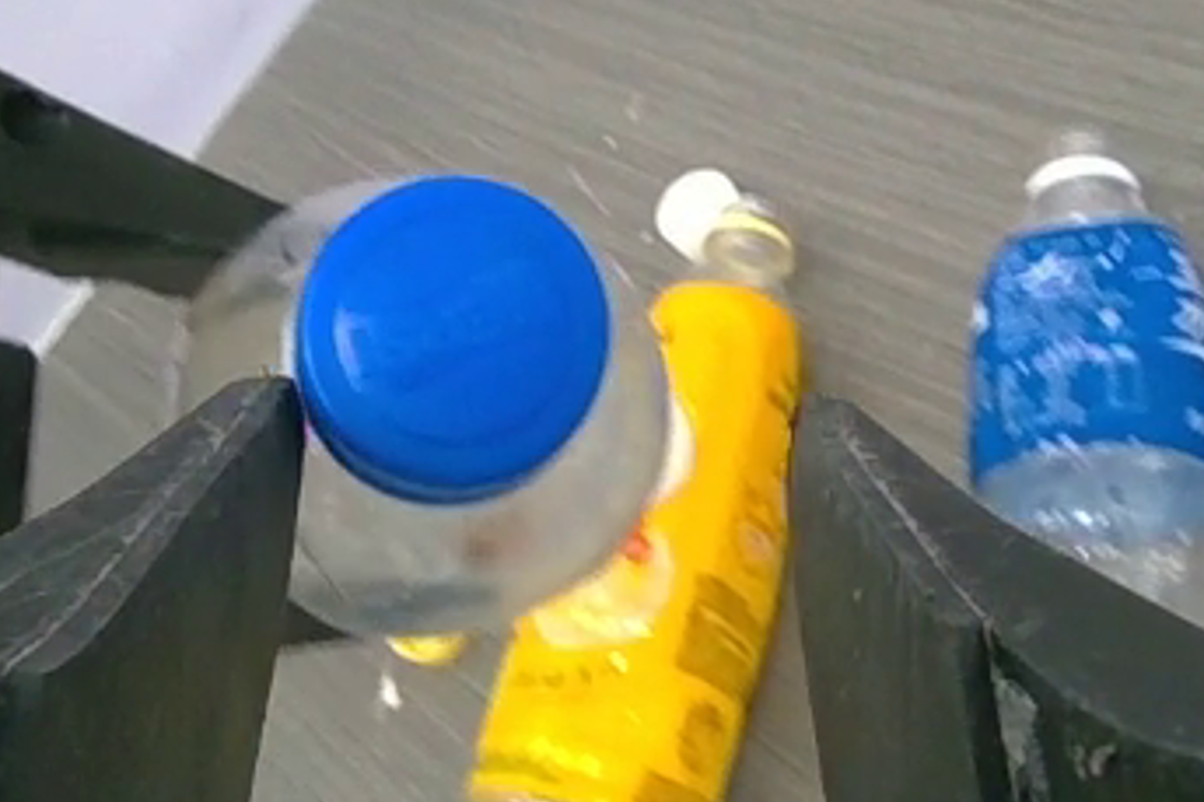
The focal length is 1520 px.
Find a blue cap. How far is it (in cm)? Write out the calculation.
Pixel: (460, 288)
Opposite edges: (453, 176), (453, 499)
Size in the image = 499 - 176 = 323 px
Physical size: about 3.1 cm
Depth = focal length * physical size / size in the image = 1520 * 3.1 / 323 = 14.6 cm
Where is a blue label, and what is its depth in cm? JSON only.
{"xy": [1097, 372], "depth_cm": 38.0}
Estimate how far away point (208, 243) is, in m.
0.209
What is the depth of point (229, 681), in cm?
12.0
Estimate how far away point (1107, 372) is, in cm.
37.9
